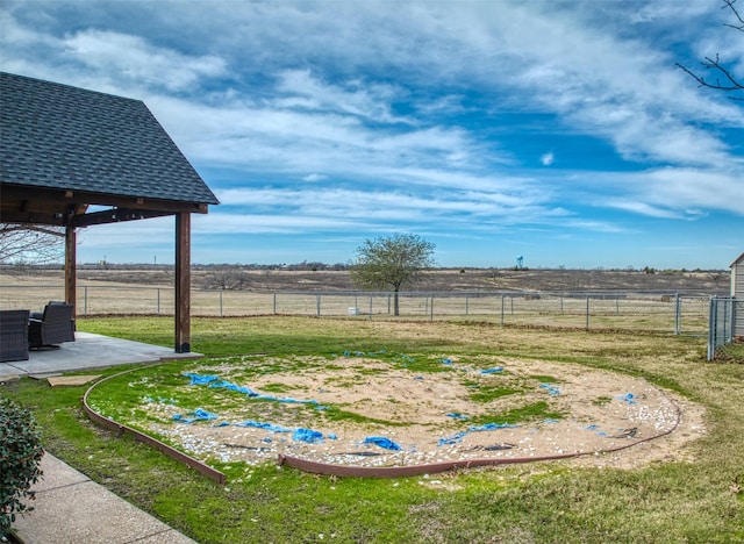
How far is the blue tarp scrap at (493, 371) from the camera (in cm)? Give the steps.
Edges: (480, 371), (503, 369)
Actual span: about 39.7 cm
Apparent span = sqrt((503 - 480)^2 + (371 - 369)^2) = 23 px
Focal length: about 540 px
Distance = focal length * actual span / apparent span = 540 * 39.7 / 23 = 932.1 cm
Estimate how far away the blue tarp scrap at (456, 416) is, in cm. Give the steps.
Edges: (446, 414), (469, 417)
Actual span: about 26.7 cm
Apparent span = sqrt((469 - 446)^2 + (417 - 414)^2) = 23 px
Distance = focal length * actual span / apparent span = 540 * 26.7 / 23 = 626.9 cm
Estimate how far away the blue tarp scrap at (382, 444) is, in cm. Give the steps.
Edges: (363, 439), (401, 449)
Actual span: about 35.9 cm
Apparent span = sqrt((401 - 363)^2 + (449 - 439)^2) = 39 px
Distance = focal length * actual span / apparent span = 540 * 35.9 / 39 = 497.1 cm
